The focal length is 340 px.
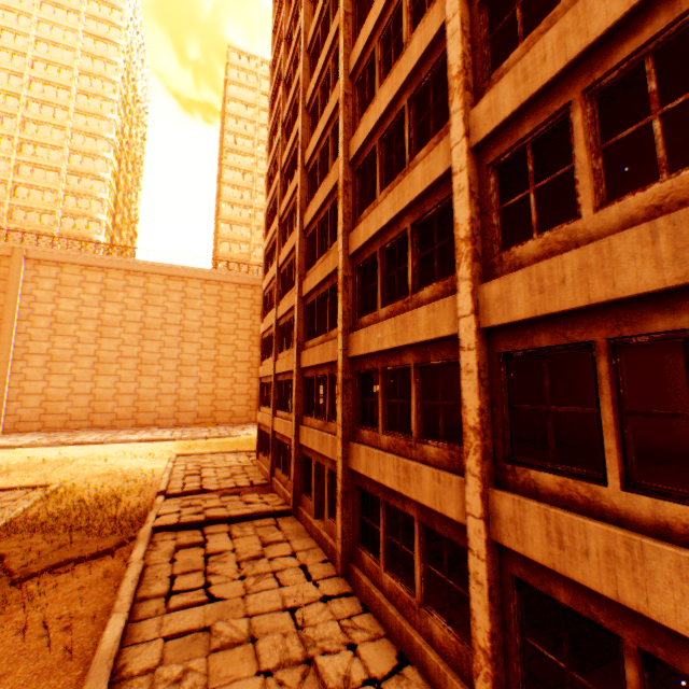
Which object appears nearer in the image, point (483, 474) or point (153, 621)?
point (483, 474)

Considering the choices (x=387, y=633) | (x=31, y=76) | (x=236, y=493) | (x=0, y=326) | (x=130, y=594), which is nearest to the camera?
(x=387, y=633)

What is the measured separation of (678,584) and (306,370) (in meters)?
11.9

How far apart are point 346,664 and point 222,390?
38109 mm

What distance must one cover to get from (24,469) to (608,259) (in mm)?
29971

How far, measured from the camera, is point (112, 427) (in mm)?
36312

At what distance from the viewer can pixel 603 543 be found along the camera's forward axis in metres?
3.54

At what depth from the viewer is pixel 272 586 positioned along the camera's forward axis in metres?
8.56

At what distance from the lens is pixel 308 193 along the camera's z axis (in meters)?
15.3

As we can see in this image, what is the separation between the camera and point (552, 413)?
9805mm

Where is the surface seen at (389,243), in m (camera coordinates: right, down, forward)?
(1.09, -2.45, 8.38)

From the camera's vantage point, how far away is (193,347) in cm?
4059

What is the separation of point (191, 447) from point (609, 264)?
3042 centimetres

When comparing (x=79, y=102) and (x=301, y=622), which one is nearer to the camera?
(x=301, y=622)

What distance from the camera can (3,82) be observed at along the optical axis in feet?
145

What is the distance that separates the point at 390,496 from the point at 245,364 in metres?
37.5

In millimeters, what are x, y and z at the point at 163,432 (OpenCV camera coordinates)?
(-17870, 8643, 33938)

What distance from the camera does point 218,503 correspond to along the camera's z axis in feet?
48.0

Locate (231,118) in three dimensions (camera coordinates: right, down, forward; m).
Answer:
(-18.20, -36.48, 55.72)

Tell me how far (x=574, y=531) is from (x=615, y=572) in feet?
1.50

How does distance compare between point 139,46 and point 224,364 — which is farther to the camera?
point 139,46

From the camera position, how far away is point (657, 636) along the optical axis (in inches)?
126

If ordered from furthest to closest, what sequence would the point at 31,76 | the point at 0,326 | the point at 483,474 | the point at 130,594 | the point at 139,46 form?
1. the point at 139,46
2. the point at 31,76
3. the point at 0,326
4. the point at 130,594
5. the point at 483,474
